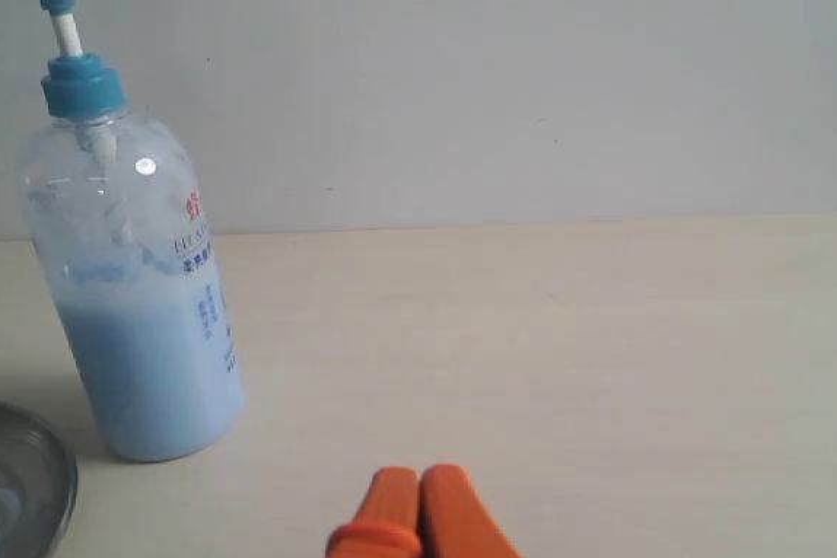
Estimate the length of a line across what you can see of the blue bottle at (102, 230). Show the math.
True size ≈ 8.5 cm
Endpoints: (36, 251), (199, 200)
Size in the image = √((199 - 36)² + (251 - 200)²) = 171 px
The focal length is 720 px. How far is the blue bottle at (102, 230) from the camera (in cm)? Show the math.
Distance from the camera = focal length · true size / size in the image = 720 · 8.5 / 171 = 35.8 cm
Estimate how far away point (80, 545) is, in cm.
37.9
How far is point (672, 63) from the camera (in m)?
0.615
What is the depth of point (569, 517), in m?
0.376
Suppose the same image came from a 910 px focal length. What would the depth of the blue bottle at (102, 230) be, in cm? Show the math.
Distance from the camera = focal length · true size / size in the image = 910 · 8.5 / 171 = 45.2 cm
